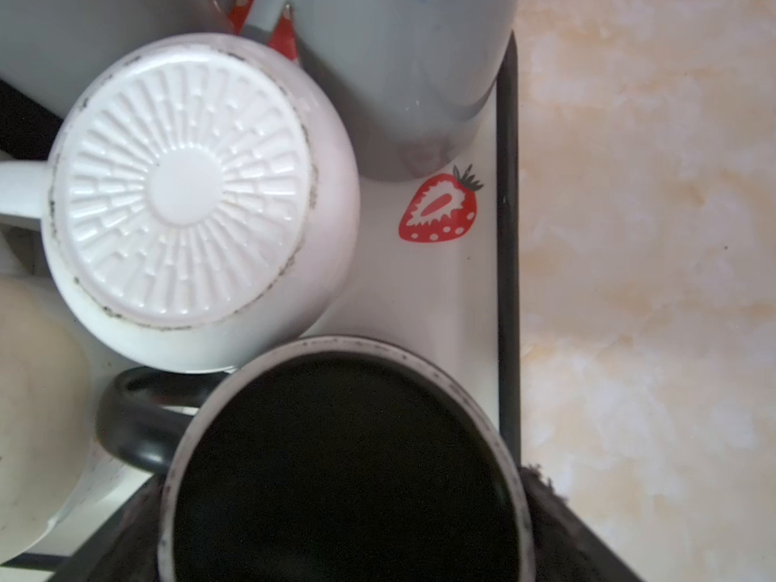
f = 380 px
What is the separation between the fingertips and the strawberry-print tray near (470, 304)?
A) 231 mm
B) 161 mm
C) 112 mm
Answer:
C
